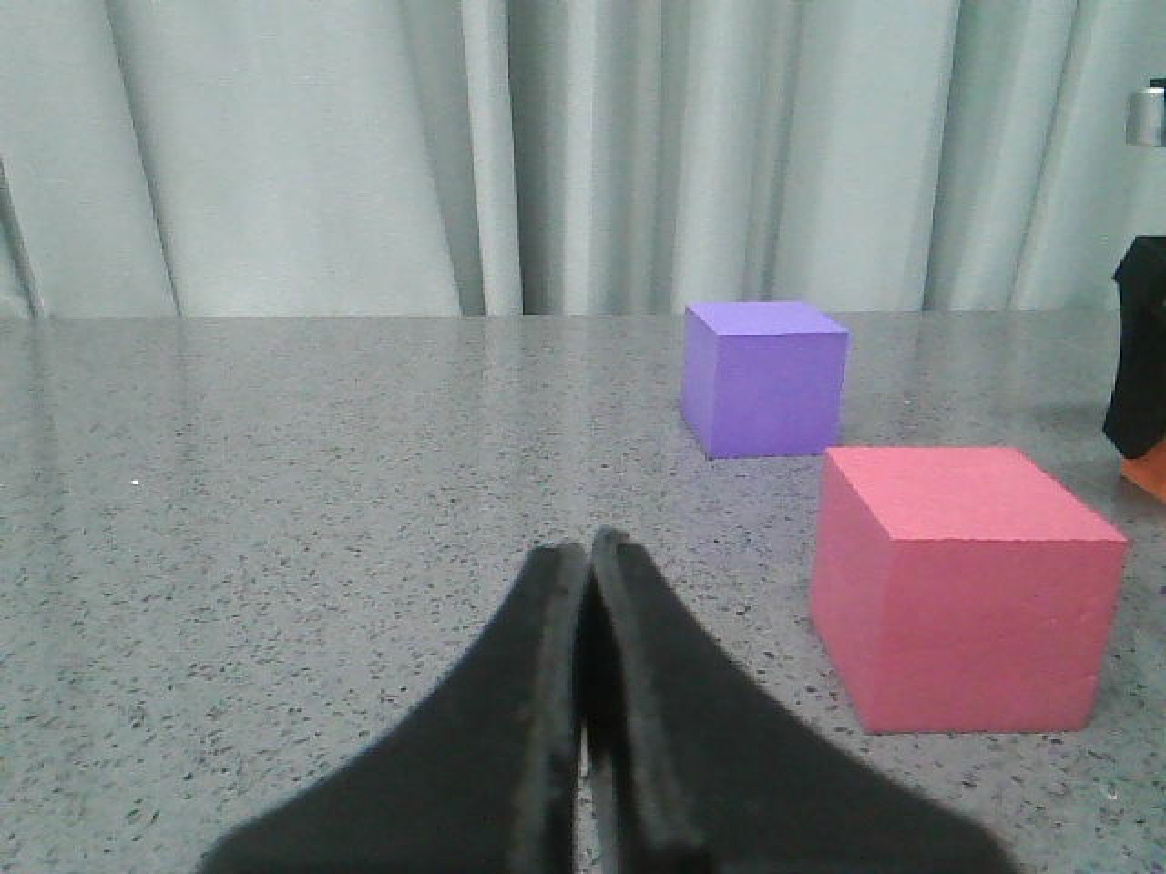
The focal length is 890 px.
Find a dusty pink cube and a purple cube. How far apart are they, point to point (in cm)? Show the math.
Dusty pink cube: at (966, 583), depth ≈ 22.6 cm
Purple cube: at (762, 363), depth ≈ 39.9 cm
Difference in the image plane ≈ 6.4 cm
Depth difference = 39.9 − 22.6 = 17.3 cm
Total distance = √(difference in the image plane² + depth difference²) = √(6.4² + 17.3²) = 18.4 cm
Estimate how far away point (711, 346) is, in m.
0.405
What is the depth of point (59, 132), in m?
0.580
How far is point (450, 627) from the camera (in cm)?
28.4
